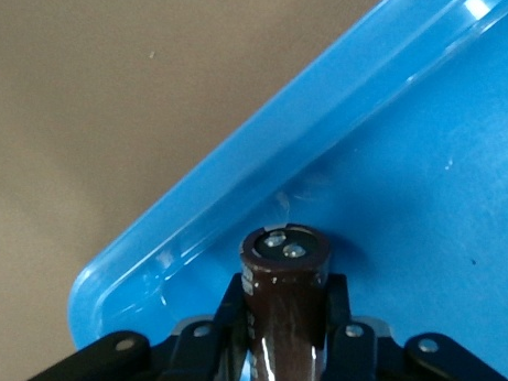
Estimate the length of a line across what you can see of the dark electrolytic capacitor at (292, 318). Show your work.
Real size ≈ 2.3 cm
Edges: (248, 318), (324, 318)
Size in the image = 324 - 248 = 76 px
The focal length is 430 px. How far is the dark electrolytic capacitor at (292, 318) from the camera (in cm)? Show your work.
Distance = focal length · real size / size in the image = 430 · 2.3 / 76 = 13.0 cm
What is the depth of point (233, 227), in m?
0.167
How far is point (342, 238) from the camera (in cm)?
16.0
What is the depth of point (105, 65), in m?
0.168
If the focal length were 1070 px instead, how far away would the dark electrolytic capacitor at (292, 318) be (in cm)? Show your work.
Distance = focal length · real size / size in the image = 1070 · 2.3 / 76 = 32.4 cm
